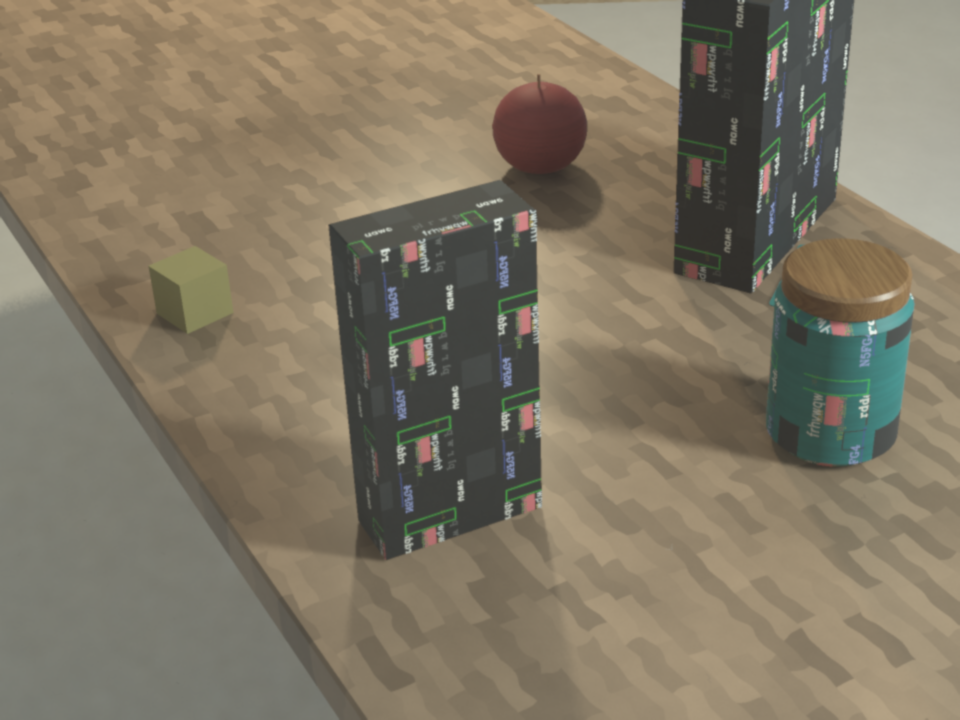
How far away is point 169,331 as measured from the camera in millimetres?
1050

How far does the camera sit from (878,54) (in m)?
3.010

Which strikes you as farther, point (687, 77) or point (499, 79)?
point (499, 79)

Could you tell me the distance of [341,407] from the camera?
97.0 cm

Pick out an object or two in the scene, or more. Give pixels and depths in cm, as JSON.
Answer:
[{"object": "jar", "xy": [839, 351], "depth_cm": 85.5}, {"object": "box", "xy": [440, 364], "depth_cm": 80.1}]

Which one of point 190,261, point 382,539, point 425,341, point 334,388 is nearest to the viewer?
point 425,341

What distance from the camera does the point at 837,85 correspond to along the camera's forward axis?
1101 mm

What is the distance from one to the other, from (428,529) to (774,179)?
0.354m

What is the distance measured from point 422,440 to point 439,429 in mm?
10

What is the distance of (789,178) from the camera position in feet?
3.496

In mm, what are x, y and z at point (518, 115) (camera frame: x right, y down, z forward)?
(28, -179, 1180)

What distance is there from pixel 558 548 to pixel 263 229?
1.362 ft

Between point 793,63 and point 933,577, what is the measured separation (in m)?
0.355

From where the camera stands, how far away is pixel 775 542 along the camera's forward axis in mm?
850

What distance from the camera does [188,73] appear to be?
140.7 cm

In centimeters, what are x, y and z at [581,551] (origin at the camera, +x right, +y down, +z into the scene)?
(5.4, 10.1, 85.0)

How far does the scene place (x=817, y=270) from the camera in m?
0.867

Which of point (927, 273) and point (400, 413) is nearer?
point (400, 413)
